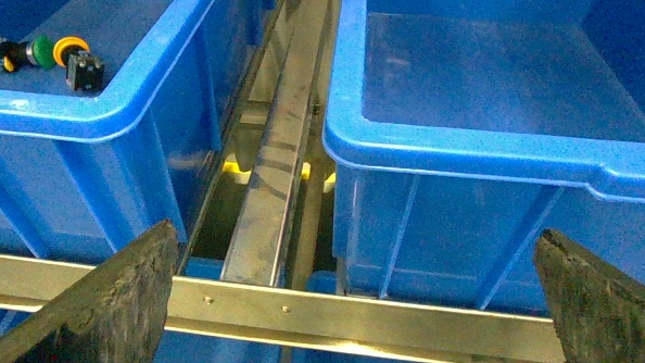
Which way, and how far, should the hand shift sideways to be centered on the blue bin near [493, 111]?

right by 0.199 metres

Advance the TCP 0.24 metres along its approach direction: would it remain short of the blue bin near [493, 111]? (Y/N)

Y

